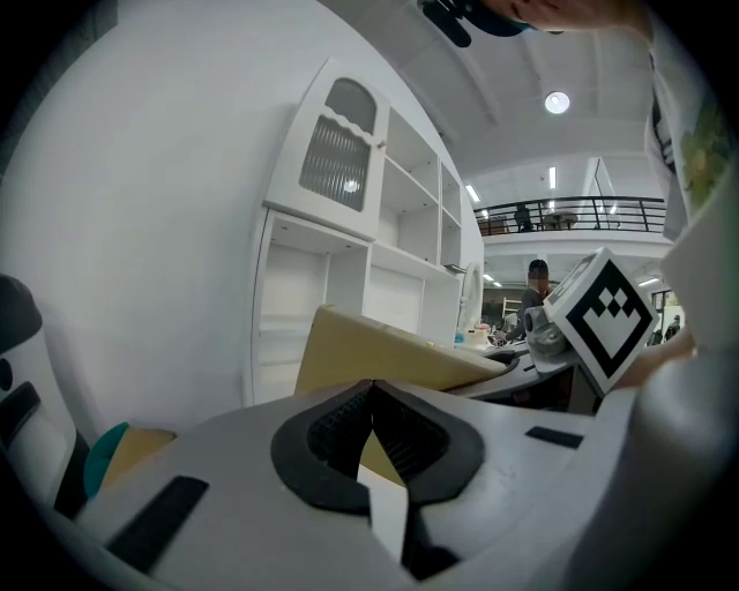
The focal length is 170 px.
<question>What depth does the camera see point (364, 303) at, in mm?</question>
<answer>482 mm</answer>
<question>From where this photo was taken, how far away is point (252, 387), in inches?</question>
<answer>11.5 in</answer>
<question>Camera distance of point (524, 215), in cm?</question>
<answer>368.7 cm</answer>
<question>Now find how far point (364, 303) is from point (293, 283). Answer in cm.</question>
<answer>27.4 cm</answer>
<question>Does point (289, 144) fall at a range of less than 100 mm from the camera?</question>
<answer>No</answer>
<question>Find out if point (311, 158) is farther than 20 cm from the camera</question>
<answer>Yes</answer>
